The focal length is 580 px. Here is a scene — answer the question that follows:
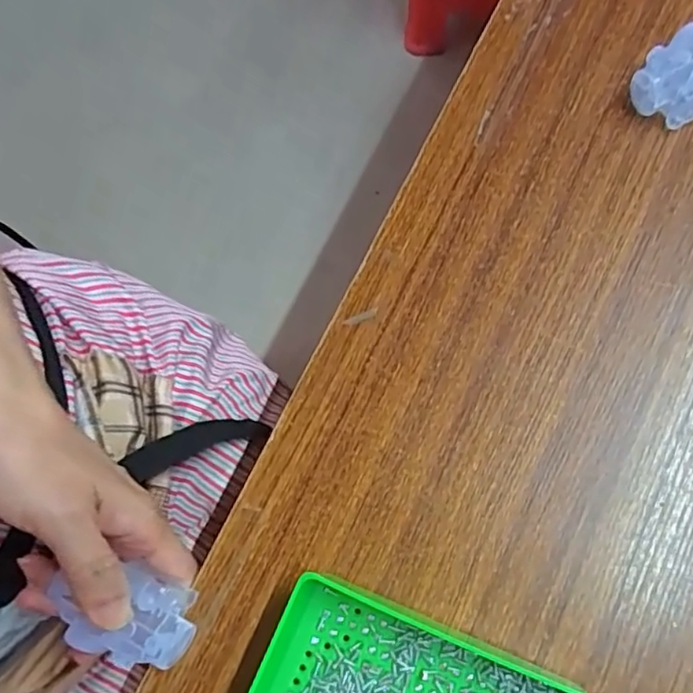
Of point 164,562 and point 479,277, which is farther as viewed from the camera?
point 479,277

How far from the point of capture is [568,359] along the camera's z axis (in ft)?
1.01

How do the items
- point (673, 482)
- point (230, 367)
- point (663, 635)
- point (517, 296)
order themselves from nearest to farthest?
1. point (663, 635)
2. point (673, 482)
3. point (517, 296)
4. point (230, 367)

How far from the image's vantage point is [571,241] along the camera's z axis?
33.0cm

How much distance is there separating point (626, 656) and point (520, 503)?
3.62 inches

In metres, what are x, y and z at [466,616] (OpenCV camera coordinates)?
(0.061, 0.138, 0.274)

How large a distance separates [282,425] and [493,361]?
12.1cm

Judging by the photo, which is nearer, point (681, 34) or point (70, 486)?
point (70, 486)

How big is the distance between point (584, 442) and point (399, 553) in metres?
0.12

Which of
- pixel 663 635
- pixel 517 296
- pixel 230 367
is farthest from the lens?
pixel 230 367

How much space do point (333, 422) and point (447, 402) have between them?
0.208 feet

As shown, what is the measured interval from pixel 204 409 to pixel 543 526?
0.850 ft

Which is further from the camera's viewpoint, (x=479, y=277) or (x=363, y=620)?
(x=479, y=277)

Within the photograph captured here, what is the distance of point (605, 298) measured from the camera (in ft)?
1.03

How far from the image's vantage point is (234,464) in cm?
43.1

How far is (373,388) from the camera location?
0.32m

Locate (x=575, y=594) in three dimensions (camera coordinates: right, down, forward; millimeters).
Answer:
(116, 126, 266)

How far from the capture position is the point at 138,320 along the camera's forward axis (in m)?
0.45

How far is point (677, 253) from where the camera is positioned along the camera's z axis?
0.32 m

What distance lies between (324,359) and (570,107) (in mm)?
212

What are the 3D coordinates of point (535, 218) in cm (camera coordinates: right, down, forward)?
(11.2, -7.2, 33.9)

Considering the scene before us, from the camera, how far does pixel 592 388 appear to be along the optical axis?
0.30 meters

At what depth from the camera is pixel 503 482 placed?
292 millimetres
